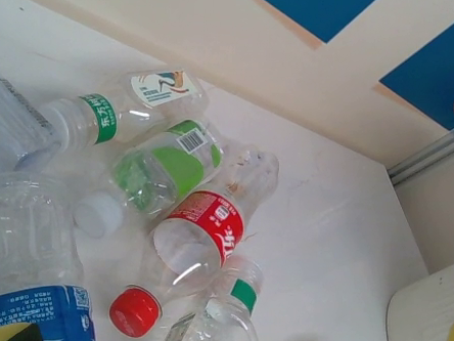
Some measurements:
The span of the red cap from edge to edge is 3.2 centimetres.
The blue label lies at roughly 21.1 centimetres from the camera.
